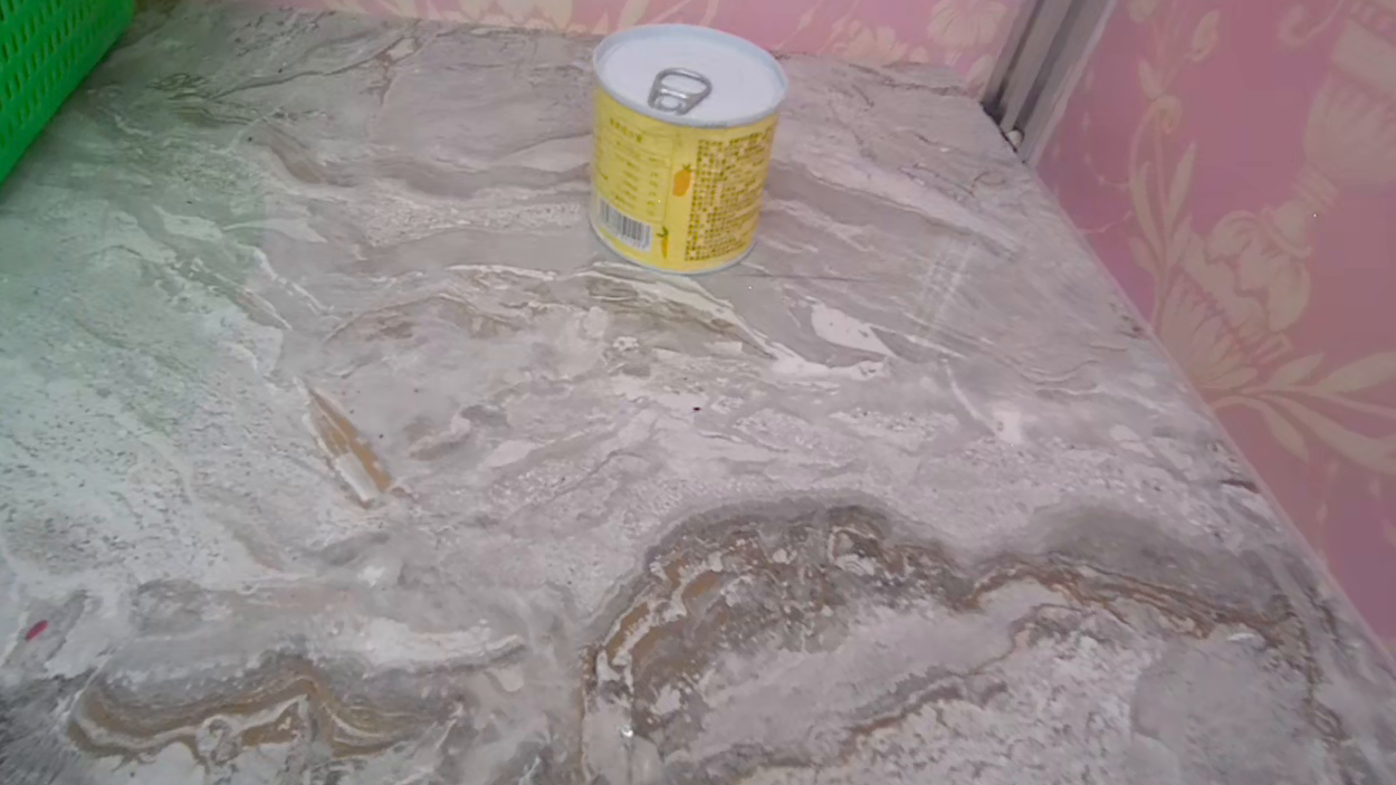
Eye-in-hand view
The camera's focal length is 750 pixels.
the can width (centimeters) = 6.8
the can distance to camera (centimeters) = 27.2
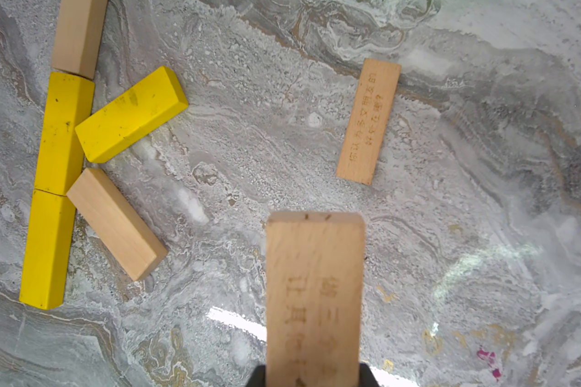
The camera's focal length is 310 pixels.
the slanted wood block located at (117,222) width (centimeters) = 3.4
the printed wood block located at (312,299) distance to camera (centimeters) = 7.8
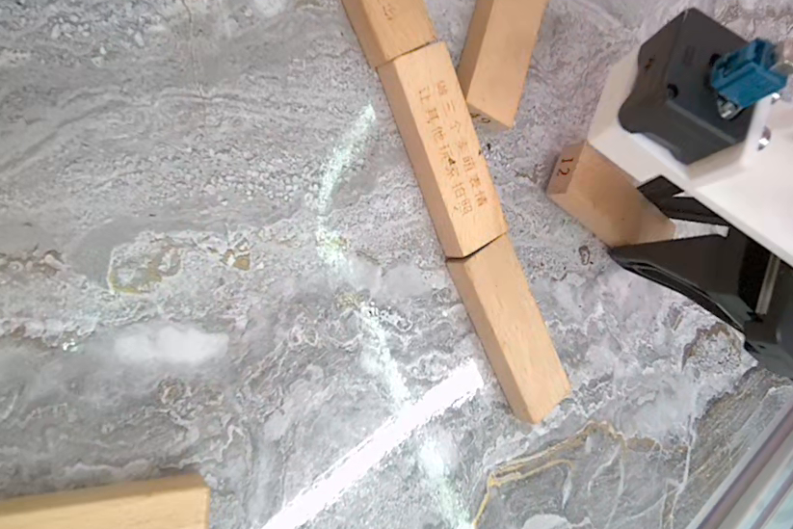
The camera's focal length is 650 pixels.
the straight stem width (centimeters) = 2.8
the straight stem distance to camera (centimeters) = 24.8
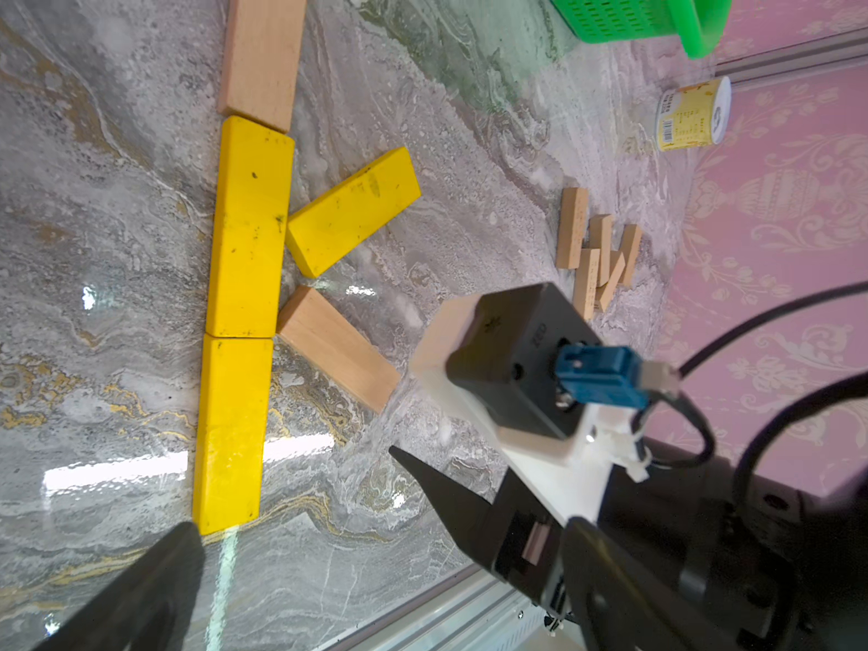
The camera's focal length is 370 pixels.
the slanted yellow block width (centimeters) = 3.1
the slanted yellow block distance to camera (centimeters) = 20.3
